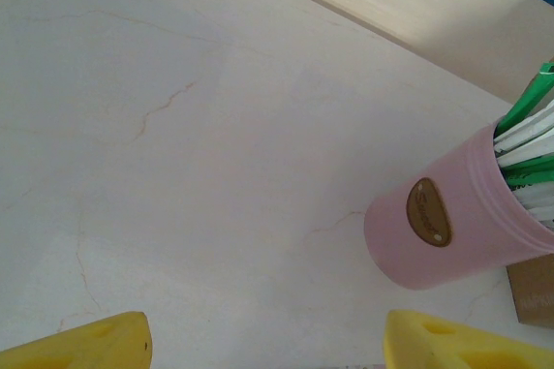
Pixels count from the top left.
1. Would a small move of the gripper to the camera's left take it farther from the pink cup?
Yes
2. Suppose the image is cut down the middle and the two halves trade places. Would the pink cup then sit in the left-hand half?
Yes
